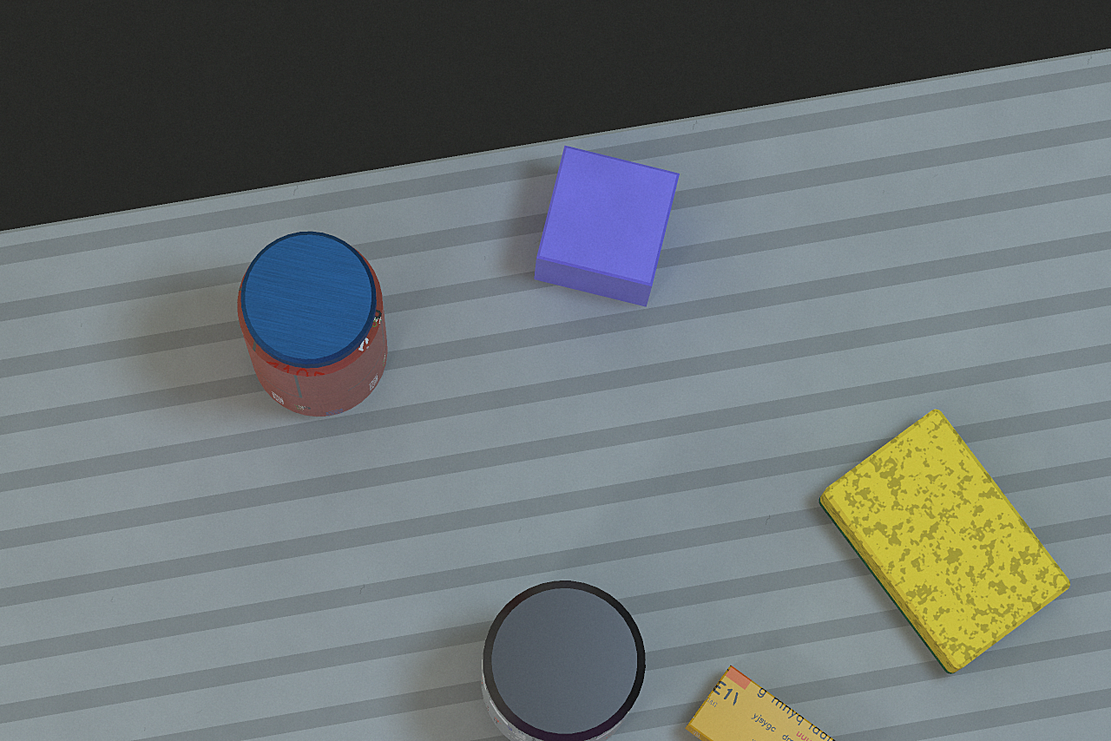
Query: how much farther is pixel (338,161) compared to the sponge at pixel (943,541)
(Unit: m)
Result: Around 0.89 metres deeper.
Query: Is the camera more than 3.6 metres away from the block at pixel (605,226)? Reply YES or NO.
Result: NO
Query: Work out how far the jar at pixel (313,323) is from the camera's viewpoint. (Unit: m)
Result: About 1.69 metres.
